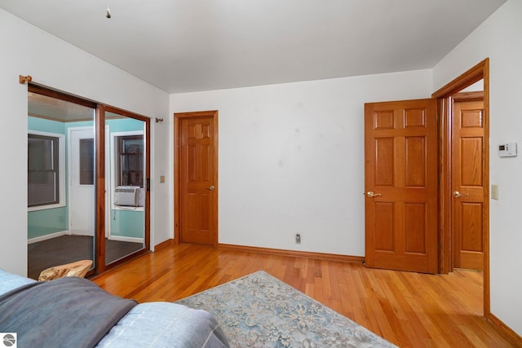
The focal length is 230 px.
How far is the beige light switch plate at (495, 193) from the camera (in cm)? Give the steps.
Opposite edges: (494, 184), (494, 200)
True span ≈ 13.3 cm
Span in the image = 200 - 184 = 16 px
Depth = focal length × true span / span in the image = 230 × 13.3 / 16 = 191.2 cm
